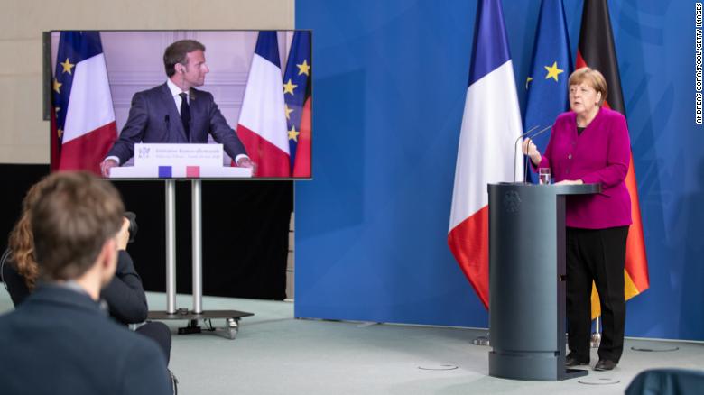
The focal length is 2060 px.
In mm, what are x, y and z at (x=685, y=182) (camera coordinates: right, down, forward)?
(1811, -81, 11164)

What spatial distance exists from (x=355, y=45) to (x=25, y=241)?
23.9ft

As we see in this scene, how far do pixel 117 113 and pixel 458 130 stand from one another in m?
2.02

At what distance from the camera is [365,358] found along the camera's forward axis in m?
10.4

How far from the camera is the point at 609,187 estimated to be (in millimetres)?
9312

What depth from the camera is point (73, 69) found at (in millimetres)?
12000

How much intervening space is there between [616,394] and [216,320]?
5.26 meters

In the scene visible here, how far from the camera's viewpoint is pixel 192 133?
1180 cm

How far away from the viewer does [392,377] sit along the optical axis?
30.8ft

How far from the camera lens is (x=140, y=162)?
11781 millimetres

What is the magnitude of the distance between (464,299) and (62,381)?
973 centimetres

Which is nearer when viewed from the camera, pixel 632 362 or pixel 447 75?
pixel 632 362

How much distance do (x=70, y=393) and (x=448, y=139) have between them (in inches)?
382

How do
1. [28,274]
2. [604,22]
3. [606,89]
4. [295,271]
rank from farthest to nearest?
[295,271] → [604,22] → [606,89] → [28,274]

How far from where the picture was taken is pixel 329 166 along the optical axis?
42.8 ft

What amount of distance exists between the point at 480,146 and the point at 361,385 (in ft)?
8.78

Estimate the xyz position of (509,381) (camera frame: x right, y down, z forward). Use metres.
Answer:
(0.69, 0.81, 9.02)

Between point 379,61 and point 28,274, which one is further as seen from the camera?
point 379,61

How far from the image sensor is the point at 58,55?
12055mm

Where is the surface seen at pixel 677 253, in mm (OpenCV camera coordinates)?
(1776, 308, 11219)

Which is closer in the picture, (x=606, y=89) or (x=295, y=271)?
(x=606, y=89)

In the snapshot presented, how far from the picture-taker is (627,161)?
922cm

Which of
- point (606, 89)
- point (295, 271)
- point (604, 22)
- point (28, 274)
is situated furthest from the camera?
point (295, 271)
